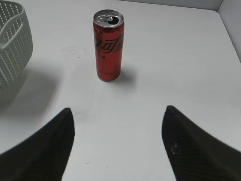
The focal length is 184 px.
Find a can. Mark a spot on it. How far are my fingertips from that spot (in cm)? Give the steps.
Where the fingertips would meet: at (119, 122), depth ≈ 12.1 cm
Can: at (108, 45), depth ≈ 32.6 cm
Ahead = object depth − fingertip depth = 32.6 − 12.1 = 20.5 cm
Right of the fingertips ≈ -2.1 cm
Down from the fingertips ≈ -9.3 cm
Distance = √(ahead² + right² + down²) = √(20.5² + (-2.1)² + (-9.3)²) = 22.6 cm
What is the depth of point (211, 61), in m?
0.47
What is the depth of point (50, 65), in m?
0.43
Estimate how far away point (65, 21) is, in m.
0.54
